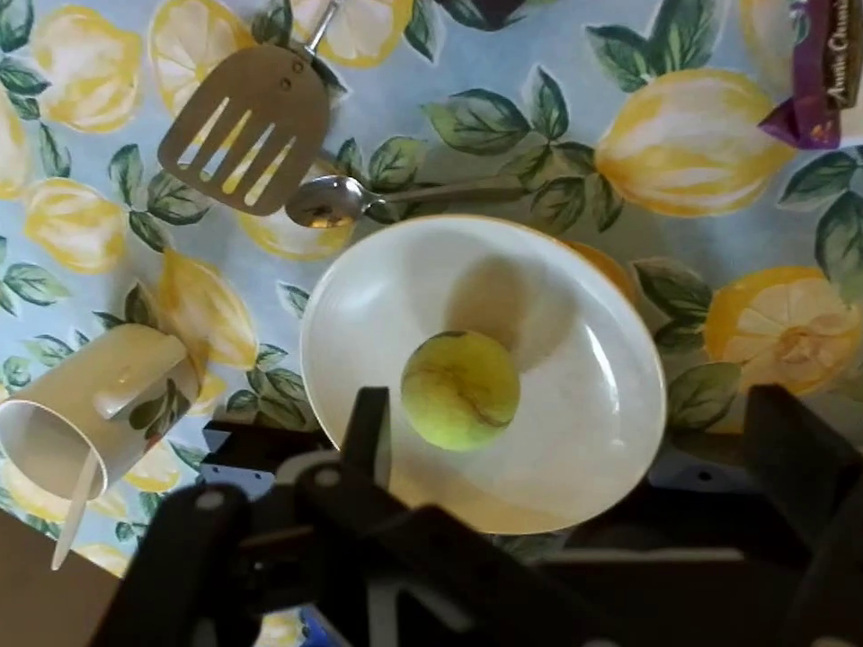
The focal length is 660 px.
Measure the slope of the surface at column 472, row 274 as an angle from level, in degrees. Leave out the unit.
14
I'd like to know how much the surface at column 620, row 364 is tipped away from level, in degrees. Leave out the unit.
39
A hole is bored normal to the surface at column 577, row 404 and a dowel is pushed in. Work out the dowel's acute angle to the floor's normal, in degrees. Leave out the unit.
17
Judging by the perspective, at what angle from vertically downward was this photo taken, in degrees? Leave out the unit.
33
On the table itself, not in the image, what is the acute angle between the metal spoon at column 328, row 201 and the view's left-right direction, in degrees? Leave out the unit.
2
